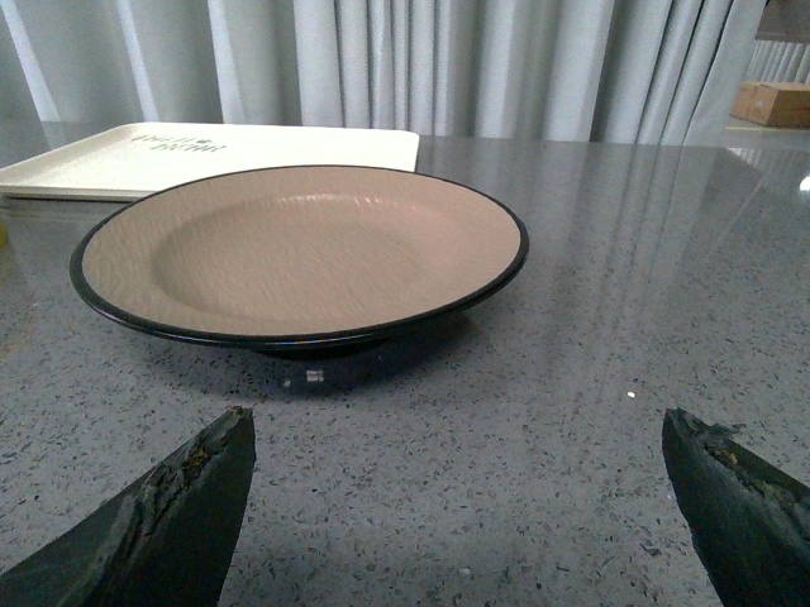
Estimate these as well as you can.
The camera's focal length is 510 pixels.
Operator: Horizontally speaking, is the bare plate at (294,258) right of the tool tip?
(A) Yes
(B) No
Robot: B
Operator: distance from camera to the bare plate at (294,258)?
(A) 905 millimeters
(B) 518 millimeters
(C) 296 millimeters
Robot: C
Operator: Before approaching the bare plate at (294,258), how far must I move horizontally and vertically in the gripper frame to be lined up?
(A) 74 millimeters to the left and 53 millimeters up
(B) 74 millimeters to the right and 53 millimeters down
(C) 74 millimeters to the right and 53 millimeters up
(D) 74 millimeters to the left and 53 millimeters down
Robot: D
